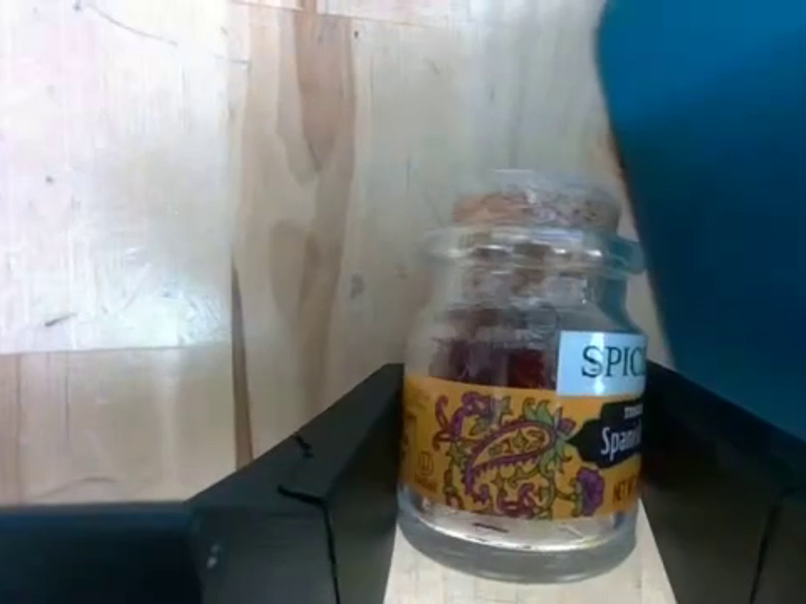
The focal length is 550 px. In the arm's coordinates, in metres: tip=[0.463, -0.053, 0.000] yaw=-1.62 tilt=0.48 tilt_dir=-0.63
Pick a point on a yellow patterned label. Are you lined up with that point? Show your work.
Yellow patterned label: pixel (514, 452)
Where the gripper would land: (527, 391)
Gap right in the image ≈ -0.014 m
Gap up in the image ≈ -0.005 m
Image right, in the arm's axes = (cos(yaw), sin(yaw)) = (cos(-1.62), sin(-1.62)) = (-0.049, -0.999)
Image up, in the arm's axes = (-sin(yaw), cos(yaw)) = (0.999, -0.049)
Move = gap right × image right + gap up × image up = -0.014 × (-0.049, -0.999) + (-0.005) × (0.999, -0.049) = (-0.004, 0.014) m
Goal = tip + move = (0.463, -0.053) + (-0.004, 0.014) = (0.459, -0.039) m
Distance to move = √((-0.004)² + 0.014²) = 0.015 m
Lined up (within 0.02 m)? 0.015 < 0.02, so yes
